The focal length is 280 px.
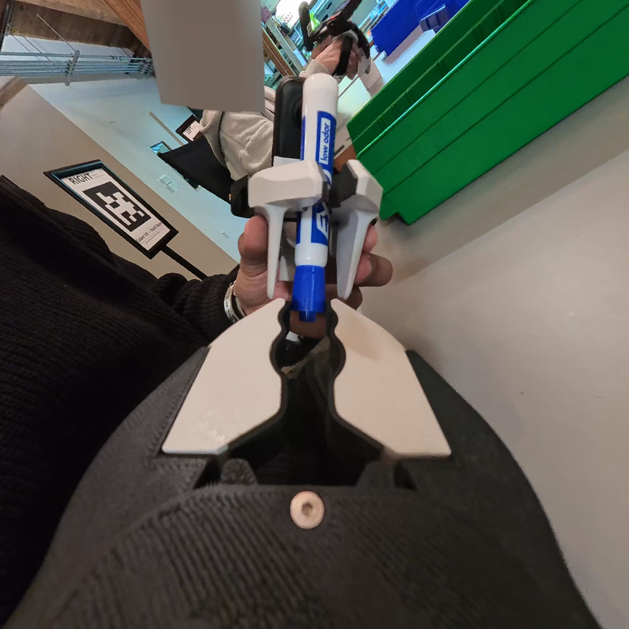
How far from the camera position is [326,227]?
130 mm

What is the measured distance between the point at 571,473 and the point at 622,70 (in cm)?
32.1

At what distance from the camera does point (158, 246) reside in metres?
0.916

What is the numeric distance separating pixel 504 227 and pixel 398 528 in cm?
25.3

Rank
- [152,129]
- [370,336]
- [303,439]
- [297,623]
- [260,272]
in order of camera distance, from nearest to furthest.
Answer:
[297,623], [370,336], [260,272], [303,439], [152,129]

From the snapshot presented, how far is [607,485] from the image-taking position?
0.112 meters

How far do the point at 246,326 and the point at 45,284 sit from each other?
0.236 metres

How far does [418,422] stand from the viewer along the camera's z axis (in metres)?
0.072

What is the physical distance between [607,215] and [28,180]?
462.3 centimetres

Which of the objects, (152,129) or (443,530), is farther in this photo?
(152,129)

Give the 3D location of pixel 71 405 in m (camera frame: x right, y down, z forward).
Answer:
(-0.165, 0.061, 0.183)

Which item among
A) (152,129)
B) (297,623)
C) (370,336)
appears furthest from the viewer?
(152,129)

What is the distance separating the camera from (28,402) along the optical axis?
0.163 m

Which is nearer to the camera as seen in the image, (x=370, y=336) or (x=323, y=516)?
(x=323, y=516)

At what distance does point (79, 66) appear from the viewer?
10.929 feet

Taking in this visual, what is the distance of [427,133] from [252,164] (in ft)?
2.428

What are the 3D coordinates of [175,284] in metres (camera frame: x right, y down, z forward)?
(-0.191, -0.041, 0.375)

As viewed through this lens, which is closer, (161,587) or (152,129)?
(161,587)

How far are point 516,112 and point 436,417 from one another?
30.8 cm

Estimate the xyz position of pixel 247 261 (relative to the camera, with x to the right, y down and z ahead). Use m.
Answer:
(-0.047, -0.037, 0.190)

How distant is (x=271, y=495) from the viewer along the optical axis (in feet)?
0.169

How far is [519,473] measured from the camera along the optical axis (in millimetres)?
62

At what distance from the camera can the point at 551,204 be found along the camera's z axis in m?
0.213
